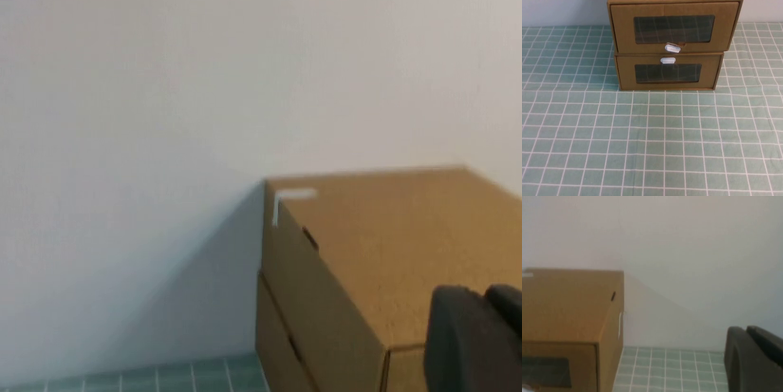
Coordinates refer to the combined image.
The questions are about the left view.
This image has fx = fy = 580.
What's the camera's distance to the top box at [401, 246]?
Approximately 23.5 inches.
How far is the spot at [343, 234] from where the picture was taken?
I'd say 24.6 inches.
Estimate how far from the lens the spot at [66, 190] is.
Around 27.5 inches.
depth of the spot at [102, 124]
Roughly 26.5 inches from the viewpoint.
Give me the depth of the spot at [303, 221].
25.8 inches.
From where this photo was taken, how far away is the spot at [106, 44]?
Roughly 25.1 inches.
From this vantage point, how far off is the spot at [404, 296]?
Depth: 20.0 inches.
